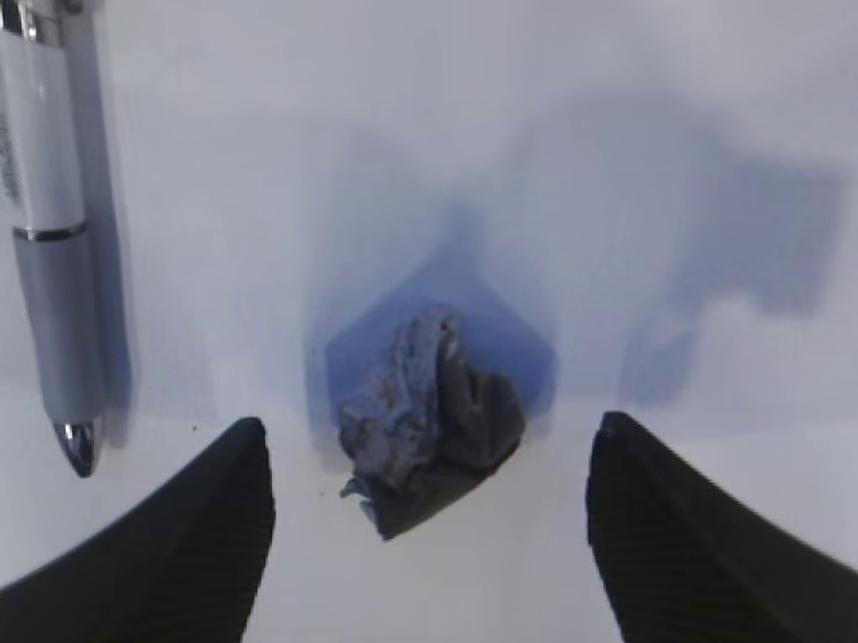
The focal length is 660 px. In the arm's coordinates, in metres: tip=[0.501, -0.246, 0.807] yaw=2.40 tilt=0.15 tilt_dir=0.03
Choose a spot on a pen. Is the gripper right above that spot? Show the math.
Pen: pixel (40, 166)
Where the gripper would land: (425, 433)
Offset right in the picture ≈ -0.065 m
Offset up in the picture ≈ 0.045 m
Picture right, in the arm's axes = (cos(yaw), sin(yaw)) = (cos(2.40), sin(2.40)) = (-0.737, 0.675)
Picture up, in the arm's axes = (-sin(yaw), cos(yaw)) = (-0.675, -0.737)
Move = offset right × picture right + offset up × picture up = -0.065 × (-0.737, 0.675) + 0.045 × (-0.675, -0.737) = (0.018, -0.077) m
New position = tip + move = (0.501, -0.246) + (0.018, -0.077) = (0.519, -0.323) m
Distance to move = √(0.018² + (-0.077)²) = 0.079 m
Lined up (within 0.02 m)? 0.079 ≥ 0.02, so no
